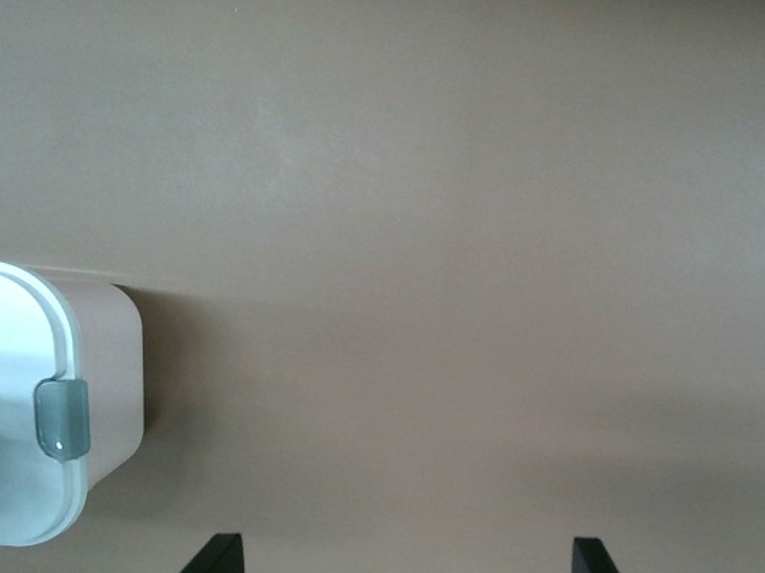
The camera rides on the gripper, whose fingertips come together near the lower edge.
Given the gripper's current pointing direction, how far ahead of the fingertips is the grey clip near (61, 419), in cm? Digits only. 27.1
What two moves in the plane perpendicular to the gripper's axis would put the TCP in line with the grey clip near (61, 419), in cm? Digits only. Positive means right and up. (-29.2, -2.7)
